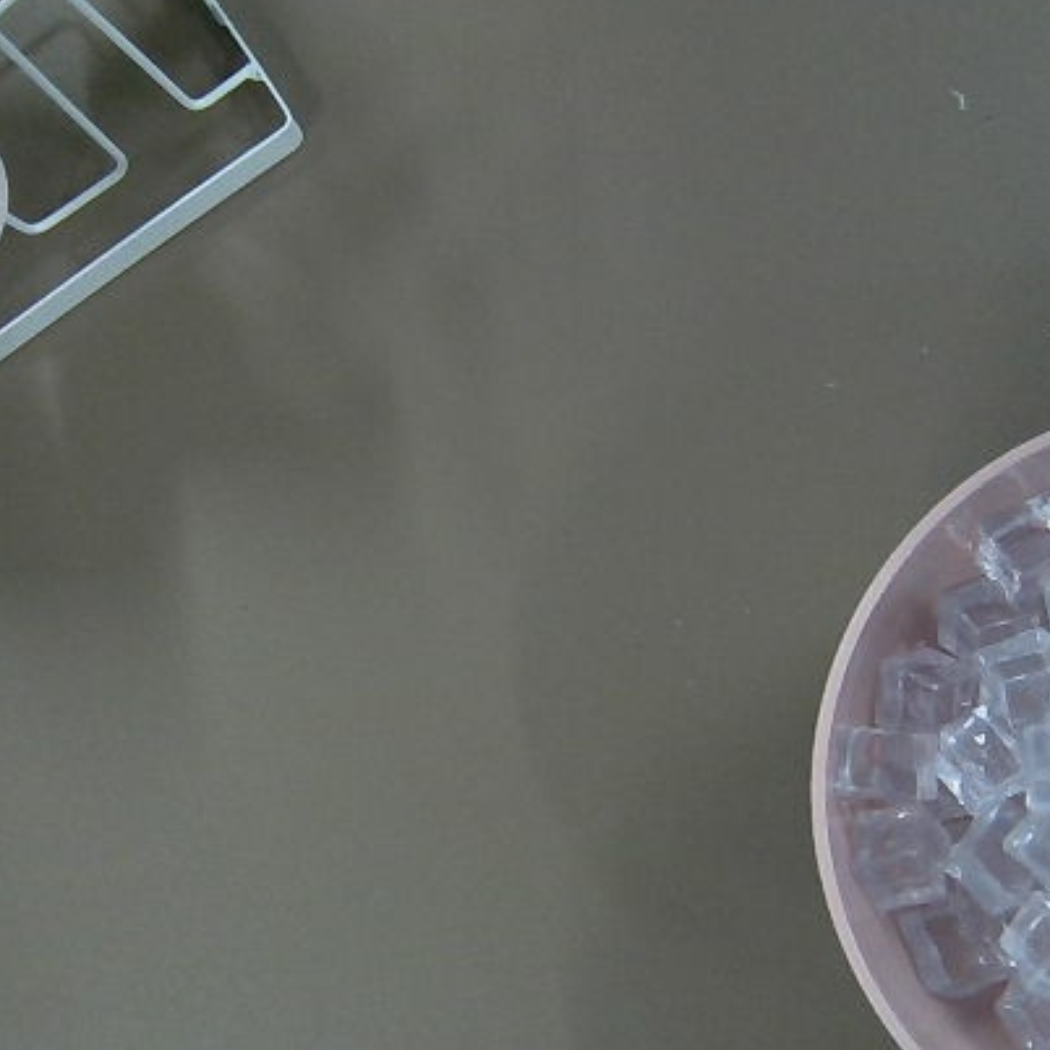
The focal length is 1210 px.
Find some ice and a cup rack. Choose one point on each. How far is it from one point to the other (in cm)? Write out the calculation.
Ice: pixel (899, 842), depth ≈ 35.0 cm
Cup rack: pixel (129, 105), depth ≈ 43.7 cm
Gap in the image plane ≈ 35.3 cm
Depth gap = 43.7 - 35.0 = 8.7 cm
Total distance = √(gap in the image plane² + depth gap²) = √(35.3² + 8.7²) = 36.4 cm
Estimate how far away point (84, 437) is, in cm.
43.2
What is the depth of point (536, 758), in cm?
40.8
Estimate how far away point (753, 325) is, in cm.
41.0
